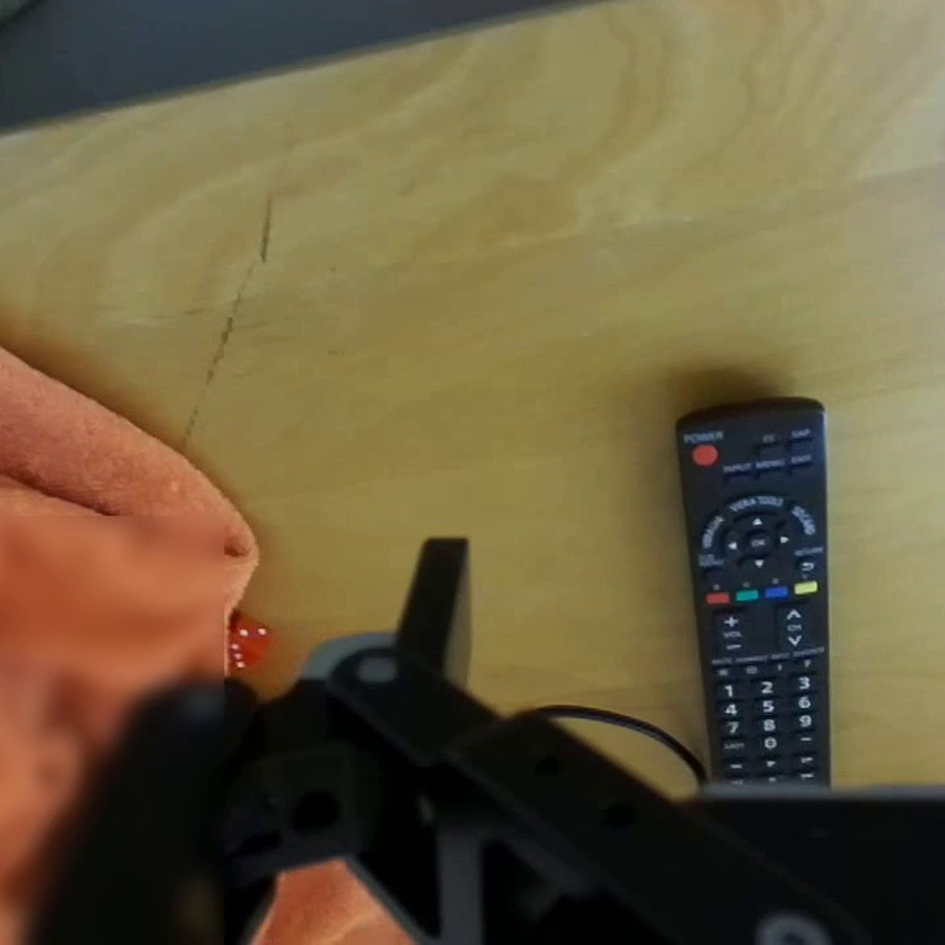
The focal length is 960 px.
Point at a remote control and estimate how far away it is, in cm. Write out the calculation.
Location: (748, 444)
Endpoints: (694, 593), (827, 591)
Size in pixels = sqrt((827 - 694)^2 + (593 - 591)^2) = 133 px
Actual size: about 4.9 cm
Distance from the camera = focal length * actual size / size in pixels = 960 * 4.9 / 133 = 35.4 cm
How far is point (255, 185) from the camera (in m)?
0.304
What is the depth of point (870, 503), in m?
0.363
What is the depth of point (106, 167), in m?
0.302
